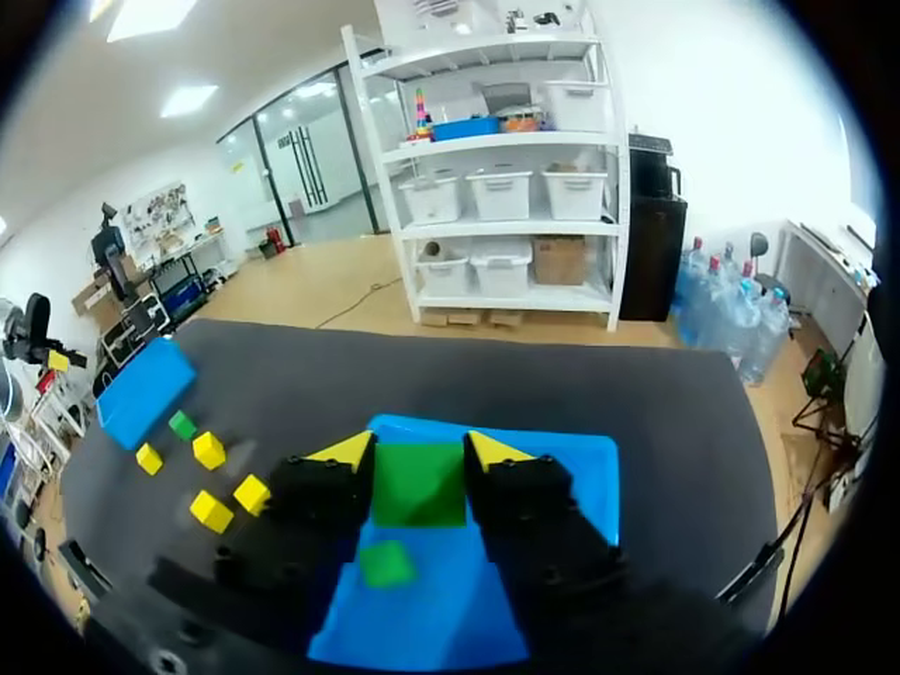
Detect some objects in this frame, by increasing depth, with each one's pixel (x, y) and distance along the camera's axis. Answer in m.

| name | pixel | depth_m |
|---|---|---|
| yellow cube | [207, 509] | 0.184 |
| yellow cube | [252, 492] | 0.203 |
| yellow cube | [208, 450] | 0.252 |
| white plastic storage bin | [574, 106] | 0.840 |
| white metal shelf | [515, 139] | 1.031 |
| white plastic storage bin | [573, 196] | 1.072 |
| white plastic storage bin | [499, 194] | 1.188 |
| white plastic storage bin | [429, 201] | 1.347 |
| cardboard box | [561, 260] | 1.360 |
| white plastic storage bin | [501, 265] | 1.366 |
| white plastic storage bin | [447, 273] | 1.502 |

